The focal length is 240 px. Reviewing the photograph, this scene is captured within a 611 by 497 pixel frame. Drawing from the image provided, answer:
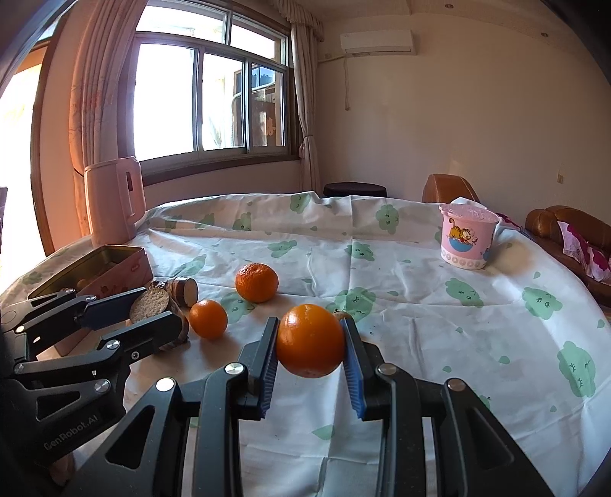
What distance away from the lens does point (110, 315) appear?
0.109 meters

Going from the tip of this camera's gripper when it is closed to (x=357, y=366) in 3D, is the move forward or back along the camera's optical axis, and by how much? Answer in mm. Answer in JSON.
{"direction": "back", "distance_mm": 49}

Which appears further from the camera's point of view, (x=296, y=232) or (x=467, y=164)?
(x=467, y=164)

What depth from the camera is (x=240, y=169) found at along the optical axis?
168.9 centimetres

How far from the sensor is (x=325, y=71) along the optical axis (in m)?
1.997

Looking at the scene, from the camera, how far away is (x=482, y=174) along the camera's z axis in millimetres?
1721

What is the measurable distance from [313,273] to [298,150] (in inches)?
90.25

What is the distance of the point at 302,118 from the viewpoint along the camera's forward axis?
2.044m

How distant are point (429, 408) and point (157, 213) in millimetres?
643

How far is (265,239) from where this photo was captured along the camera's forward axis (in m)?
0.408

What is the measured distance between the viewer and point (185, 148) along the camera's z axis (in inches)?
51.41

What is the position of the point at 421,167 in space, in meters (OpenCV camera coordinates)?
(1.150, -0.972, 2.031)

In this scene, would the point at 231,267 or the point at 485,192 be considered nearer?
the point at 231,267

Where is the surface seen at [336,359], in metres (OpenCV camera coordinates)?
(0.012, 0.042, 0.096)

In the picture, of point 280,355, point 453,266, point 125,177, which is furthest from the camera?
point 125,177

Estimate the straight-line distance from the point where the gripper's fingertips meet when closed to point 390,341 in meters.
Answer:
0.096

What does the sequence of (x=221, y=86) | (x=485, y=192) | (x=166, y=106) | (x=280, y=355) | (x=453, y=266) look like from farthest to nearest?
(x=485, y=192) → (x=221, y=86) → (x=166, y=106) → (x=453, y=266) → (x=280, y=355)

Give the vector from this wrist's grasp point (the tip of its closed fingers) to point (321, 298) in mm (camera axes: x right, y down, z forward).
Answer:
(14, 1, 122)

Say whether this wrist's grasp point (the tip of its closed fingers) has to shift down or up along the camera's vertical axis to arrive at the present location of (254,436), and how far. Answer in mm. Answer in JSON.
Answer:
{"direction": "down", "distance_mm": 71}

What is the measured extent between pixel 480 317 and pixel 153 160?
159.0 cm

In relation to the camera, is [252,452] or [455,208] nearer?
[252,452]

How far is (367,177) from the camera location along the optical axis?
7.686ft

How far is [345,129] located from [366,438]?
266.0cm

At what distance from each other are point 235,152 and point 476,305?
6.242 feet

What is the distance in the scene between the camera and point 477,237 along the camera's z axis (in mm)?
273

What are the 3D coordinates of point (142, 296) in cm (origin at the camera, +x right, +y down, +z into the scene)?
(-11.0, 2.2, 12.7)

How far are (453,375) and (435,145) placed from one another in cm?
242.4
